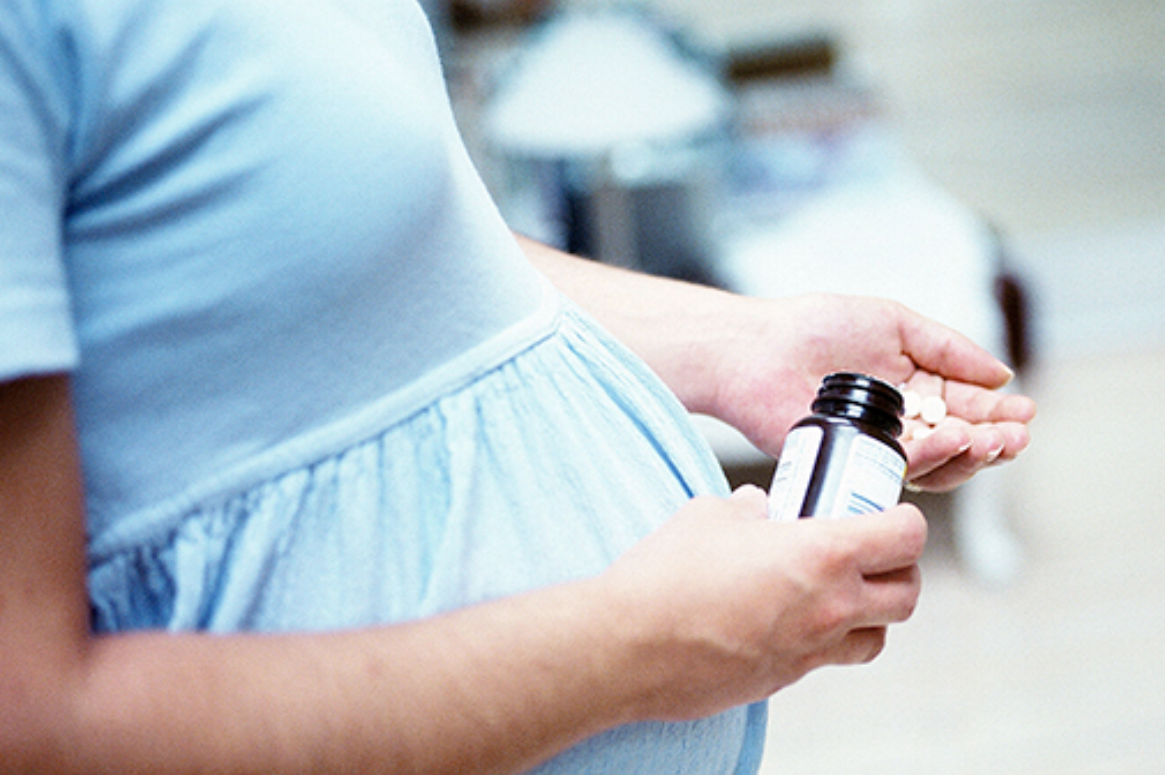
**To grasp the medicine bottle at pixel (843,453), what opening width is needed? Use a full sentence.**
The medicine bottle at pixel (843,453) measures 46 millimetres across.

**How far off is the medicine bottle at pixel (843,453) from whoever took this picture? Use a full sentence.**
The camera sees the medicine bottle at pixel (843,453) at a depth of 772 millimetres.

